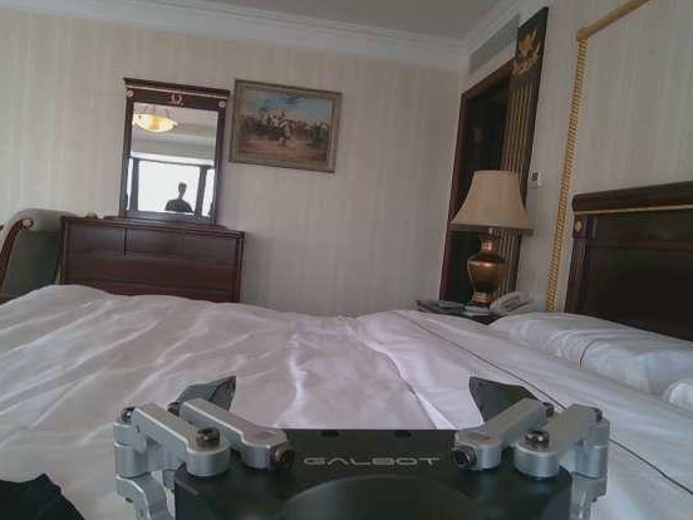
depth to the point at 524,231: 8.1 feet
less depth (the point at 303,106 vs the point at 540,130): the point at 540,130
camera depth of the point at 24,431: 1.9 feet
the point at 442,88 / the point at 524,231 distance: 5.6 feet
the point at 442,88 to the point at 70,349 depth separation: 9.1 feet
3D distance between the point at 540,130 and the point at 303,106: 5.6 feet
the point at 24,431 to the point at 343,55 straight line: 11.4 feet
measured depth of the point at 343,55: 11.8 feet
